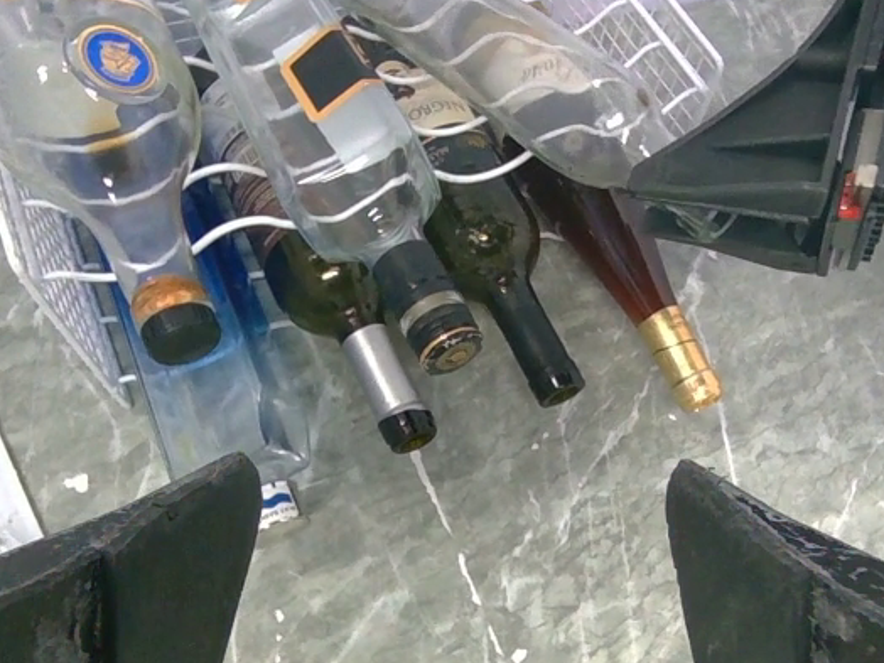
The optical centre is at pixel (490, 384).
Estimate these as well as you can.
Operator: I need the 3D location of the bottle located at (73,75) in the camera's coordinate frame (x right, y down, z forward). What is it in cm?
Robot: -16.7, -12.3, 28.8
